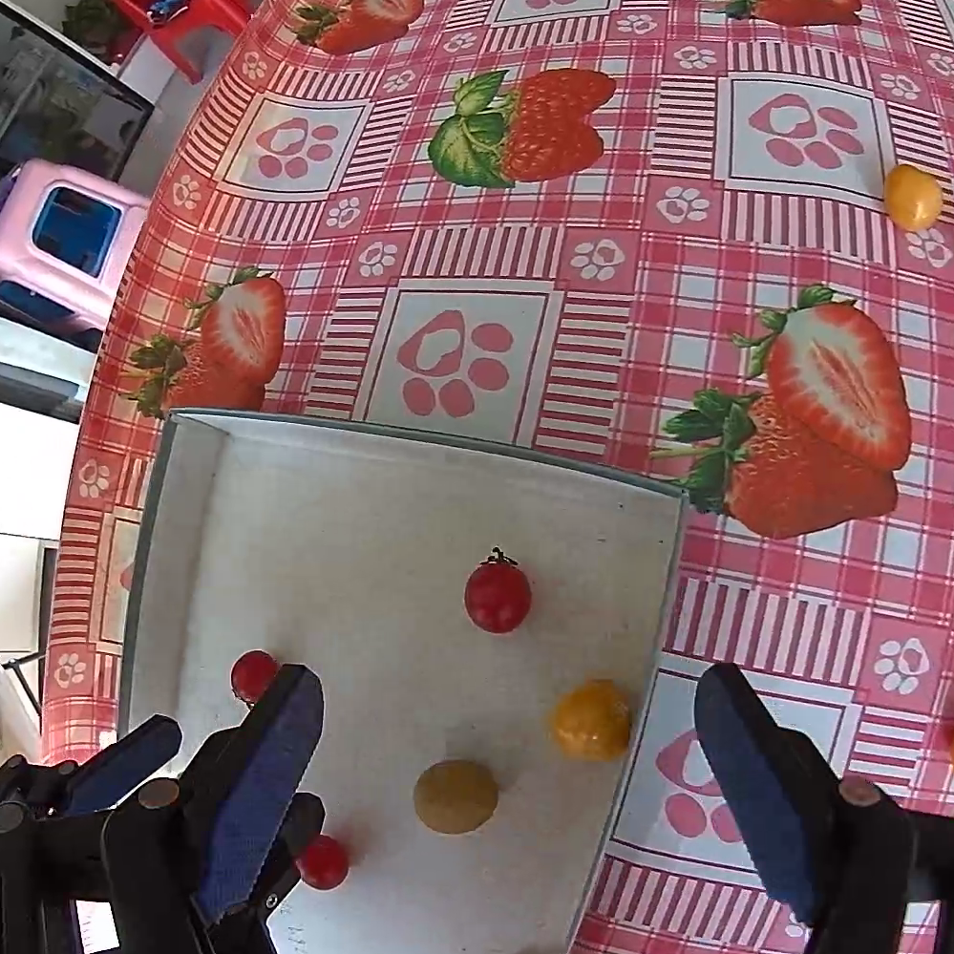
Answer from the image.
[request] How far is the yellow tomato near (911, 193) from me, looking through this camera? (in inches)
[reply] ~5.6 in.
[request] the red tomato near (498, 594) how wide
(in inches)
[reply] ~0.8 in.
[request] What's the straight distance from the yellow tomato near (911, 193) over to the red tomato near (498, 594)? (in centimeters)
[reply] ~19.7 cm.
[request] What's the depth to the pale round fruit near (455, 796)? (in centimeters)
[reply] ~16.7 cm.
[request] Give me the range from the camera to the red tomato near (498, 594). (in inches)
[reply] ~6.9 in.
